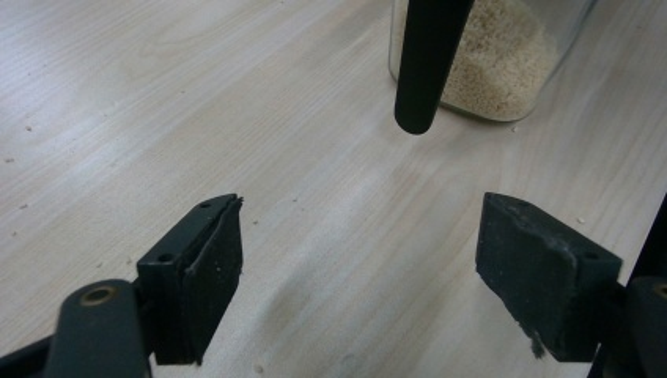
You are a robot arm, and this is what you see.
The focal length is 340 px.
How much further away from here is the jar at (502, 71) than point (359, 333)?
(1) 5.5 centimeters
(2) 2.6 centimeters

(2) 2.6 centimeters

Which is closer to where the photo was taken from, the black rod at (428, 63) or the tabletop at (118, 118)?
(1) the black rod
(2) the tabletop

(1) the black rod

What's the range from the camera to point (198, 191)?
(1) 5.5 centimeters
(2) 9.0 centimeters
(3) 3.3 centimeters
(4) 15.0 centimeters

(4) 15.0 centimeters

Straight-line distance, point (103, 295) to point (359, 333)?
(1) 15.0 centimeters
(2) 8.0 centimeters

(2) 8.0 centimeters

